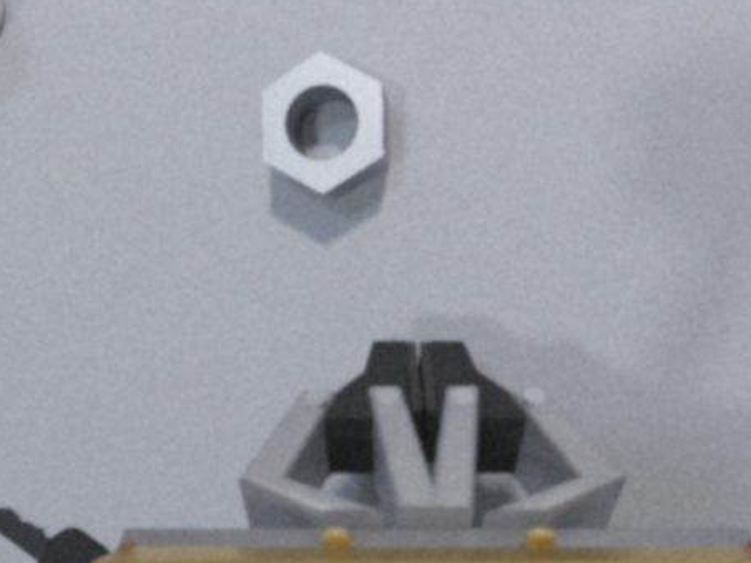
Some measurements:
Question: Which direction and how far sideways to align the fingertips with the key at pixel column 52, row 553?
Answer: left 11.2 cm

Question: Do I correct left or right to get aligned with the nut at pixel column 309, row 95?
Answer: left

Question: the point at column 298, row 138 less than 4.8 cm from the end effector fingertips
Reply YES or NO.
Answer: NO

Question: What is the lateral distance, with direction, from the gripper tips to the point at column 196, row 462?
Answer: left 6.5 cm

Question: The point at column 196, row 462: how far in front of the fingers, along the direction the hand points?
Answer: approx. 0.6 cm

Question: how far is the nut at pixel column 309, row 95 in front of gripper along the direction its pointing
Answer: approx. 5.2 cm

